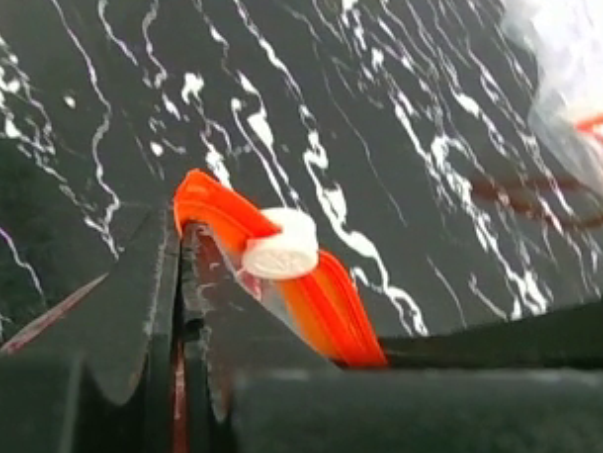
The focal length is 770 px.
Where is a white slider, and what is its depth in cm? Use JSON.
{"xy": [283, 256], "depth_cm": 16.3}
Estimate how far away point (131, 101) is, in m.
0.38
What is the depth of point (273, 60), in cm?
47.4
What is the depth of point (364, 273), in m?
0.43
